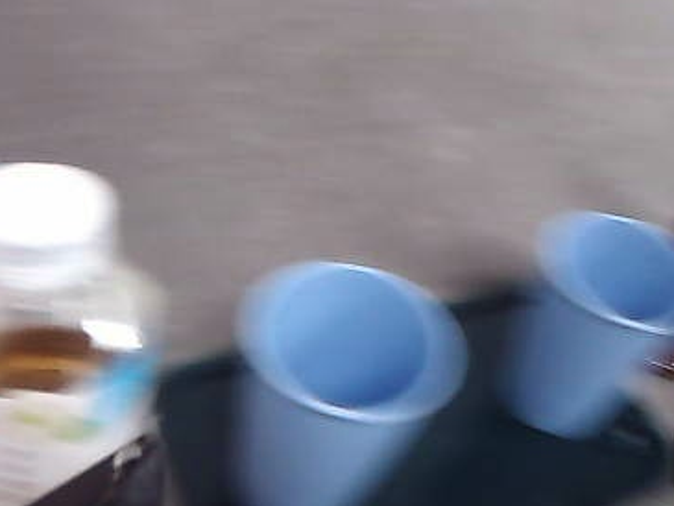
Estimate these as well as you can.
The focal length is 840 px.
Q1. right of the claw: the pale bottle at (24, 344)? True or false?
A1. False

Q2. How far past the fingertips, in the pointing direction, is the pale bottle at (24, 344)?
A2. About 86 mm

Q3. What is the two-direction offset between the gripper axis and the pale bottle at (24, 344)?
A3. 101 mm left and 25 mm down

